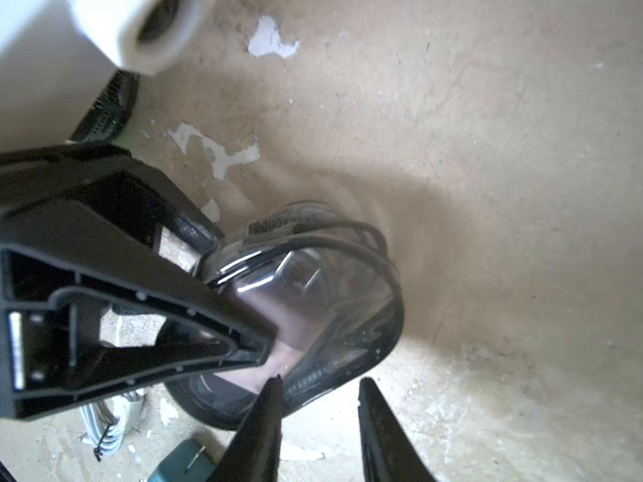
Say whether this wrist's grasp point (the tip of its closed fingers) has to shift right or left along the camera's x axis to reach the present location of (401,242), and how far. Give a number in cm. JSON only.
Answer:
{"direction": "right", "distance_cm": 4.0}

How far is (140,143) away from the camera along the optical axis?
0.179 meters

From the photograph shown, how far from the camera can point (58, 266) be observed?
6.9 centimetres

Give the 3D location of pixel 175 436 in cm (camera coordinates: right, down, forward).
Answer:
(-9.7, 12.1, 17.8)

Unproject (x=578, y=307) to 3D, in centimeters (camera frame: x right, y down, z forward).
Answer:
(10.8, 2.6, 11.5)

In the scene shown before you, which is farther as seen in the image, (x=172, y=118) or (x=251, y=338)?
(x=172, y=118)

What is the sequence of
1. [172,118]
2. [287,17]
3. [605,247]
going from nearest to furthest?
[605,247] < [287,17] < [172,118]

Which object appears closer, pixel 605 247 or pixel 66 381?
pixel 66 381

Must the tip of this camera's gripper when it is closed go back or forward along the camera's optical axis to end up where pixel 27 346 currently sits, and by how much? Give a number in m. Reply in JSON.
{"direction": "back", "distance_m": 0.023}

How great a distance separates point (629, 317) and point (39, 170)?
22.2 centimetres

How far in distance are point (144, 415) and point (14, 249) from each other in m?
0.174

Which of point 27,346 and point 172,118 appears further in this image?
point 172,118

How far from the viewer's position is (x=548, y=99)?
0.116 meters

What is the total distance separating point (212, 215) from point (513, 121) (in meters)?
0.162

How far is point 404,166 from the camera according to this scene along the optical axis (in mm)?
133

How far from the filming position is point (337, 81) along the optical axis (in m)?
0.141

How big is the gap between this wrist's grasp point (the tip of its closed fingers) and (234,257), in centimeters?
5.5

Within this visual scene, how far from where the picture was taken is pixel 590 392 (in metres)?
0.115

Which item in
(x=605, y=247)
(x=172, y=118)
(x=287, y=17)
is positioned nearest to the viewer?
(x=605, y=247)

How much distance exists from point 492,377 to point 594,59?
133 millimetres

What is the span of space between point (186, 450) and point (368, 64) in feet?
0.760

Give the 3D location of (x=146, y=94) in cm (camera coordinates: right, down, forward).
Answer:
(-11.5, -9.0, 17.6)

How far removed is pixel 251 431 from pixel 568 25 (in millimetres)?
183

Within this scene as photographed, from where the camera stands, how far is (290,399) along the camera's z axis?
114 millimetres

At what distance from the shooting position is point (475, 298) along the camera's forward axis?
12.6 centimetres

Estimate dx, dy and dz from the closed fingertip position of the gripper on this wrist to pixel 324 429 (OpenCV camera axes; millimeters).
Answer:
(2, 46, 53)

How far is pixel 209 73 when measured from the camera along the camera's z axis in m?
0.162
